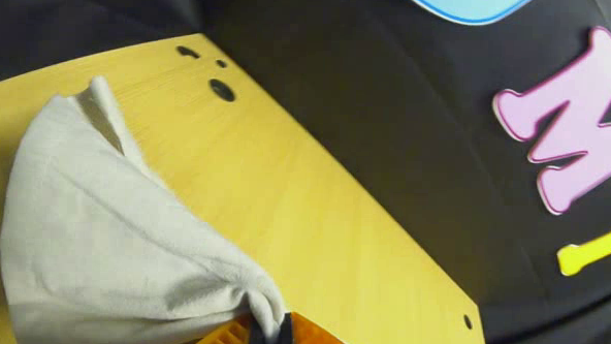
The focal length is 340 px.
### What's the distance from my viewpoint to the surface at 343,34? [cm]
52 cm

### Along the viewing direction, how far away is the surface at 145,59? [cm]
44 cm

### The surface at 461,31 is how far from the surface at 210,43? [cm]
51 cm

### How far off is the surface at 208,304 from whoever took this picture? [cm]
12 cm

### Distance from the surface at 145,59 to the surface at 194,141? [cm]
18 cm

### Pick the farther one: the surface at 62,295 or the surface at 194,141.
the surface at 194,141

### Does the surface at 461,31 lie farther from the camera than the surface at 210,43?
no

